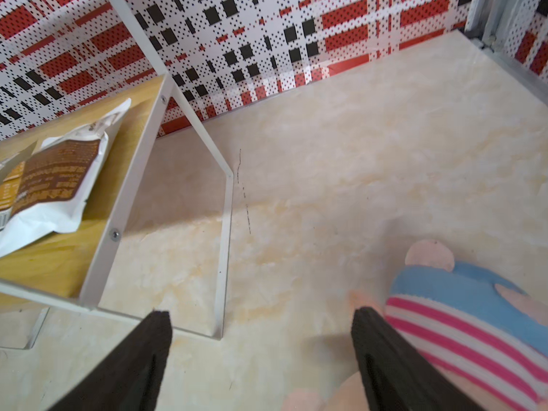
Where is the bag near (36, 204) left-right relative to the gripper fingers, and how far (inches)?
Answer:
left 5.2
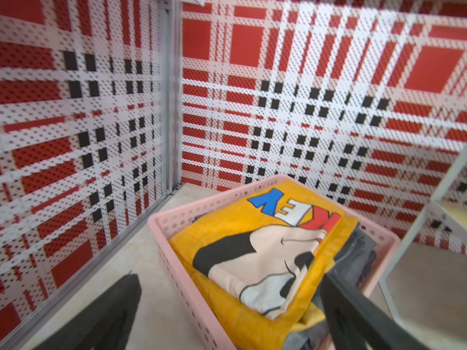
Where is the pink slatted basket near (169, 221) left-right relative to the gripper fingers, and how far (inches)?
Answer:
left 3.8
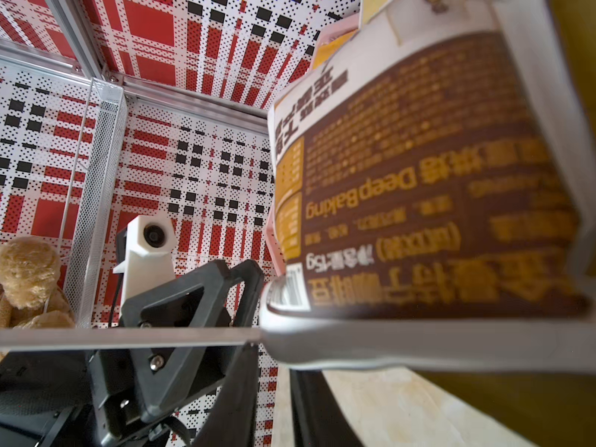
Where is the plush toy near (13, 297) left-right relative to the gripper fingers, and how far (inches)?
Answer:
left 14.2
